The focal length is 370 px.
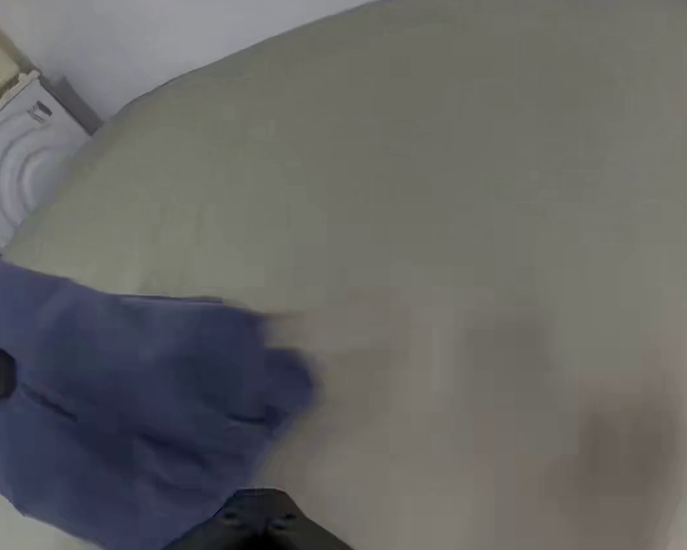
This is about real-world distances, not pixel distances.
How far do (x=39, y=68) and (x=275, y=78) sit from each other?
1.20 m

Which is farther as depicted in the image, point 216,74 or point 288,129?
point 216,74

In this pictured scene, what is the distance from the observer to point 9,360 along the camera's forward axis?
171 mm

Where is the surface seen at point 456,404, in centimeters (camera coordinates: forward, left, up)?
(17.3, -5.8, -6.1)

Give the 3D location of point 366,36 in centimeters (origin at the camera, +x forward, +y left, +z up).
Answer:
(56.1, -5.8, 40.5)

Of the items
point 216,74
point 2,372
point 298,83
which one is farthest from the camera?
point 216,74

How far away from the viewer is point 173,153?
0.52 m

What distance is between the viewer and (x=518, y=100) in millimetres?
308

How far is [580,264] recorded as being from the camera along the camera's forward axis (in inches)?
7.66

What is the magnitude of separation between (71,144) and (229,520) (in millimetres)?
1429

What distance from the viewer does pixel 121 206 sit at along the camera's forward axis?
47.8 centimetres

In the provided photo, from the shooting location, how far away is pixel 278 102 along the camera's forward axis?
1.601 ft

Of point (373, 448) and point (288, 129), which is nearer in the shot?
point (373, 448)

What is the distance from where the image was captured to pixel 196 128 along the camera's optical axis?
0.56m

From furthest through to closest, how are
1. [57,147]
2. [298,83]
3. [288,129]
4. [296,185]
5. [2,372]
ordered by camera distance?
[57,147] → [298,83] → [288,129] → [296,185] → [2,372]

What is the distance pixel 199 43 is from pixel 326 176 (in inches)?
37.52

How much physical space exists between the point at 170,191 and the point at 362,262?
312 millimetres

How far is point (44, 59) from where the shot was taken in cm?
94.1

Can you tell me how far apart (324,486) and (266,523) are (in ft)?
0.33

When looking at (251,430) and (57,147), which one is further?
(57,147)

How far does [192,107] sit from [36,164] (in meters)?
0.73

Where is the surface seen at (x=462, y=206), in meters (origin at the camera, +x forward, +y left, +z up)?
(0.252, -0.083, 0.049)

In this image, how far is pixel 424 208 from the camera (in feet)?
0.86
